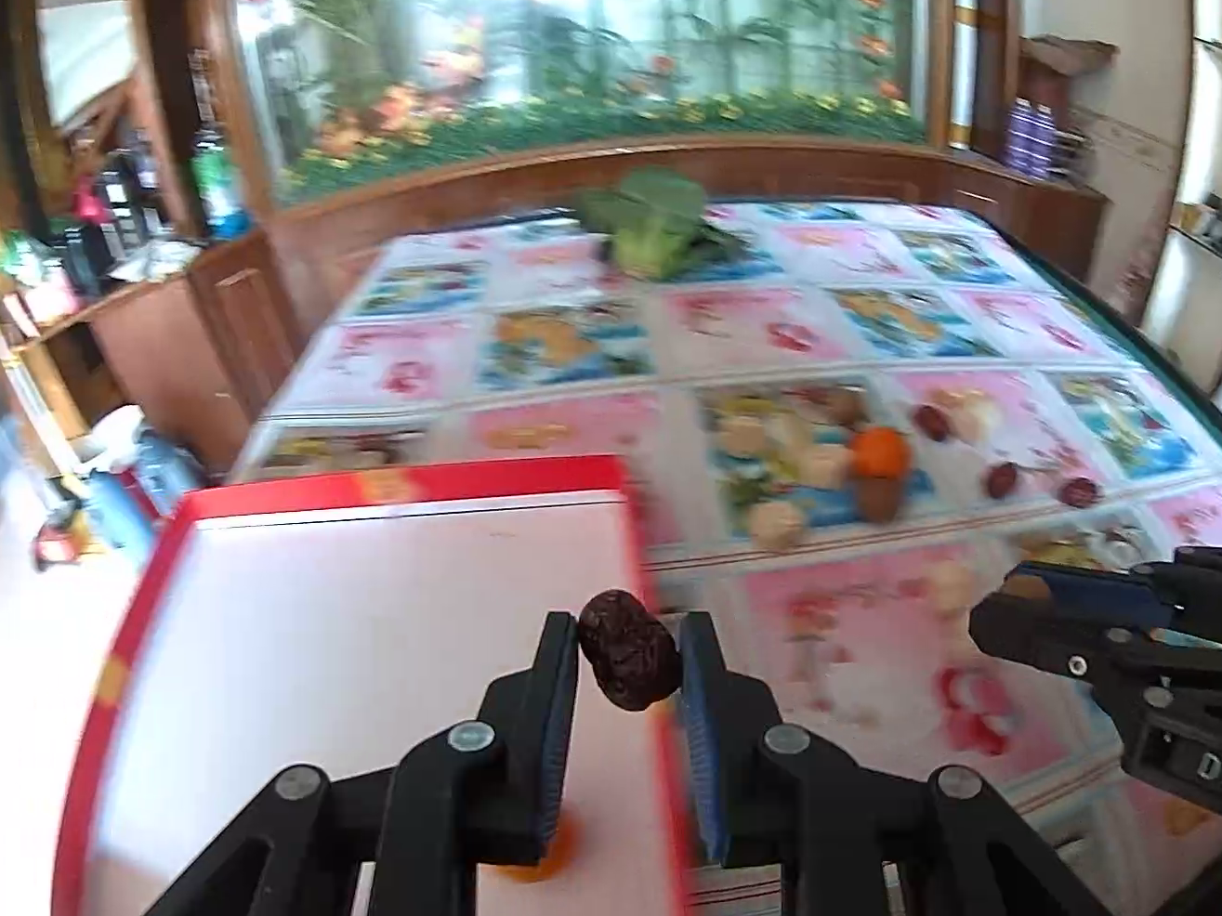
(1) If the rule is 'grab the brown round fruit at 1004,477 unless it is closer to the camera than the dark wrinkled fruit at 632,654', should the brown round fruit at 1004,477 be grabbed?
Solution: yes
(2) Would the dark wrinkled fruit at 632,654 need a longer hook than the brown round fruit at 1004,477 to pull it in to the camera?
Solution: no
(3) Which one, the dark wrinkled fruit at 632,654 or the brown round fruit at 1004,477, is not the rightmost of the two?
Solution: the dark wrinkled fruit
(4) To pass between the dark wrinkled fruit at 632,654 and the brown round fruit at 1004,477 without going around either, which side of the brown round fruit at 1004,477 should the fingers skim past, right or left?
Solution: left
